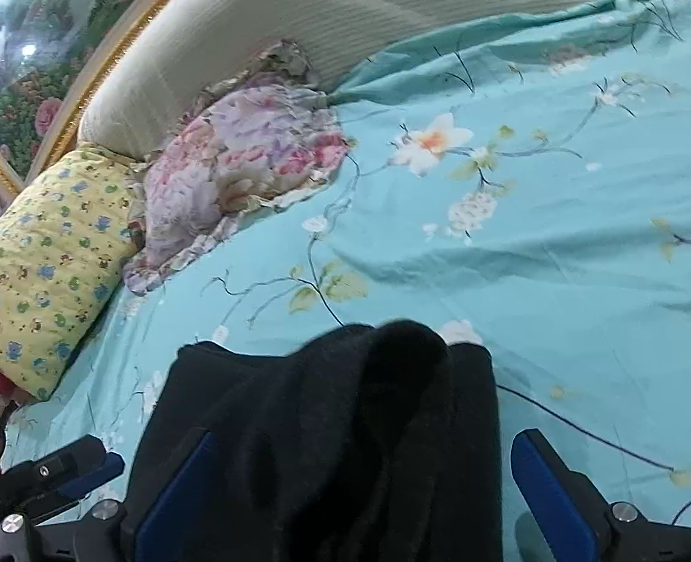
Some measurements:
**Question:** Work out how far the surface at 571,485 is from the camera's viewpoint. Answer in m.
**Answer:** 0.071

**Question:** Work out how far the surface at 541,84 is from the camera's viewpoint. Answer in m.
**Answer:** 0.356

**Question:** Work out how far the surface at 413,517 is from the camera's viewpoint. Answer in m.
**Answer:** 0.109

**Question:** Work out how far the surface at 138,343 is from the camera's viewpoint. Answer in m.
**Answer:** 0.491

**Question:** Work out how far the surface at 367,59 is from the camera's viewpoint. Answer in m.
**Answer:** 0.518

